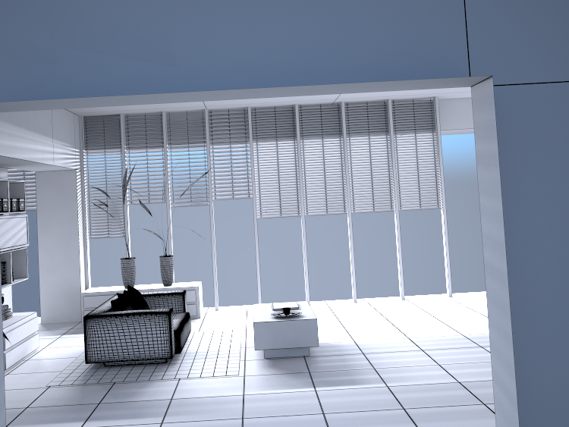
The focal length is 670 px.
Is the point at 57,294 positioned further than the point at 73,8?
Yes

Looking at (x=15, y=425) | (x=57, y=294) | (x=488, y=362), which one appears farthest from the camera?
(x=57, y=294)

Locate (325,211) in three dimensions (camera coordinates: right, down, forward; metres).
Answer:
(0.63, -0.04, 10.31)

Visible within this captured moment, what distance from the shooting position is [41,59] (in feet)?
12.7

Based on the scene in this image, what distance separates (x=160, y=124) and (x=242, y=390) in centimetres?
541

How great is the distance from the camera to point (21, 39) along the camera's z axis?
3.86 m

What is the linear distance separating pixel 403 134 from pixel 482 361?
184 inches

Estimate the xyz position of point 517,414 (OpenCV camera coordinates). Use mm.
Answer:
(1233, 1059, 3689)

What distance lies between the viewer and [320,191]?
33.8ft

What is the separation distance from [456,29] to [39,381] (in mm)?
5000

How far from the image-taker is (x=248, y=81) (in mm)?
3936

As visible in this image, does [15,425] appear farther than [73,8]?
Yes

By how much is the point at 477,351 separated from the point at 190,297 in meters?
4.21

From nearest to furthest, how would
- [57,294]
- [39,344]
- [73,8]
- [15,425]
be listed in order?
[73,8], [15,425], [39,344], [57,294]

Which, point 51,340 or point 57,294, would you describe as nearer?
point 51,340

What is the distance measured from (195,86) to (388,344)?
171 inches

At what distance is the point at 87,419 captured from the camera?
5.26 meters

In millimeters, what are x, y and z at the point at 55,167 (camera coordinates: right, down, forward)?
(-3124, -628, 8958)

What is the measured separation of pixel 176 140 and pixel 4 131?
372 centimetres

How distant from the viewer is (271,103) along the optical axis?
9.93 metres

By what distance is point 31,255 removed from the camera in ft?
64.5

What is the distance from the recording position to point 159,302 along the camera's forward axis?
26.9 feet

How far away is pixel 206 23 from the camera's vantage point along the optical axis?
3917 millimetres
